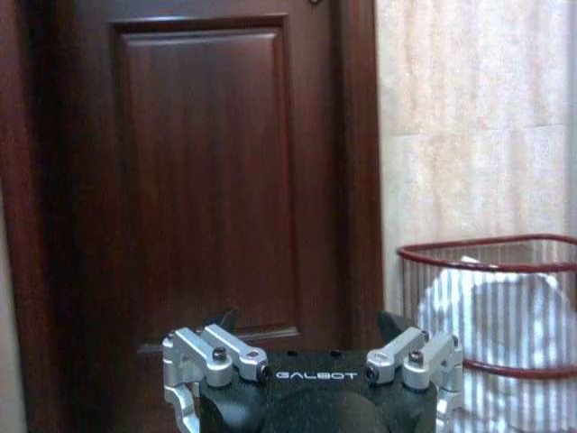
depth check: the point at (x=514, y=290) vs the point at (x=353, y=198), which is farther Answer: I'd go with the point at (x=353, y=198).
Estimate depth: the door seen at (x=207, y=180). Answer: That's 766mm.
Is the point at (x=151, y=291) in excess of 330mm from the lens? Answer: yes
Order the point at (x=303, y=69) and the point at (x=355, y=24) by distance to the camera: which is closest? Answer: The point at (x=355, y=24) is the nearer one.
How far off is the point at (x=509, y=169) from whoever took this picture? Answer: Looks like 745mm.
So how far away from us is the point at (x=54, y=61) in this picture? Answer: Estimated at 690mm.
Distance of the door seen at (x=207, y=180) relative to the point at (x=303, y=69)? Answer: Best guess: 337mm.
